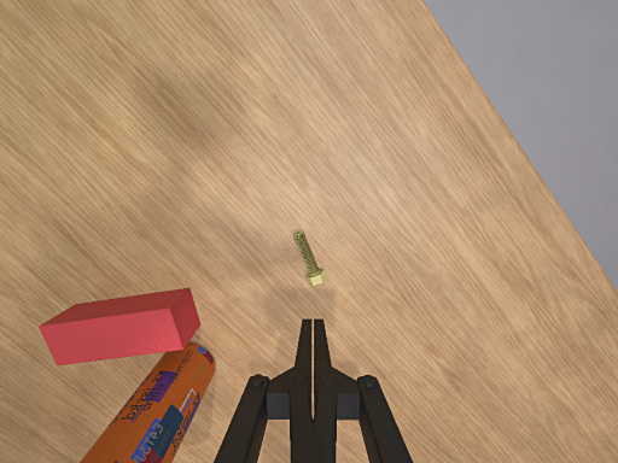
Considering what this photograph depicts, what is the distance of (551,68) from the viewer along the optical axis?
0.749 m

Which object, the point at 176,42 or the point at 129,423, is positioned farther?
the point at 176,42

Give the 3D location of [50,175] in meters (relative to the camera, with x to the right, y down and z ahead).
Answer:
(-0.223, -0.048, 0.237)

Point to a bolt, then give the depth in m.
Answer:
(310, 261), 0.239 m

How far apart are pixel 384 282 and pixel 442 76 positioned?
17.5 centimetres

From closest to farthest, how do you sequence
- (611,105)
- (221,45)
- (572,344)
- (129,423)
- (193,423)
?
(129,423) → (221,45) → (572,344) → (193,423) → (611,105)

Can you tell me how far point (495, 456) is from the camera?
30.4 cm

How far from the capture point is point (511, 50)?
2.430 ft

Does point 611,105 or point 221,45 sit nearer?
point 221,45

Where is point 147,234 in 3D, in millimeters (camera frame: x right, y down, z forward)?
(-146, 3, 249)

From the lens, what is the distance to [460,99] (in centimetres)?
21.4

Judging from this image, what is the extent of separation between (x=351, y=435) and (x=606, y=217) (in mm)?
1063

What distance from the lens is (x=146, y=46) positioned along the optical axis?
210 mm

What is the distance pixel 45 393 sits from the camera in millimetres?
298

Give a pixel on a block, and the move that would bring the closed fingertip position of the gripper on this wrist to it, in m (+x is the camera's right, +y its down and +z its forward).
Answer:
(122,327), offset (-0.158, 0.027, 0.081)

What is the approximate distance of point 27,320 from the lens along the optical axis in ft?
0.901

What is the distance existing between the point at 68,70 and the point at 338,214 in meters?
0.243

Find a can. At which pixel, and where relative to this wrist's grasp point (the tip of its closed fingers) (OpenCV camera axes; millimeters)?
(157,410), offset (-113, 78, 52)

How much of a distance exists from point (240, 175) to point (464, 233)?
0.657ft

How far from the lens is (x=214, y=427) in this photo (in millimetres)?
304
